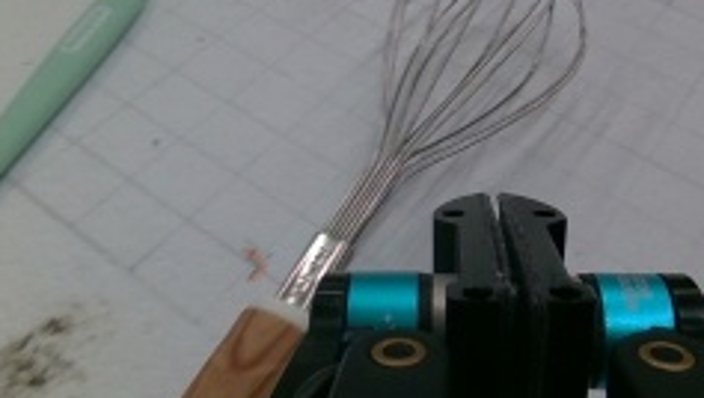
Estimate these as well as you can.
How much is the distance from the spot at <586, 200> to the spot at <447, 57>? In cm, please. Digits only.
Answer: 7.2
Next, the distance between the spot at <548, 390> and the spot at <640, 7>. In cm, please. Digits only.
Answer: 21.2
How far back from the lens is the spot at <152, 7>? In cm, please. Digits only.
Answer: 24.1
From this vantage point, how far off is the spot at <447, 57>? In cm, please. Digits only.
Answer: 22.1
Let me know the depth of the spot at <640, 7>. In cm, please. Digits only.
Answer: 23.5
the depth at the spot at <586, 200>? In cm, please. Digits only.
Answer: 18.2
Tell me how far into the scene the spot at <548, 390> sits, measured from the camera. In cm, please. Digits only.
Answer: 6.6
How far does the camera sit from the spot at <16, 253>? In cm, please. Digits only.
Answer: 18.0
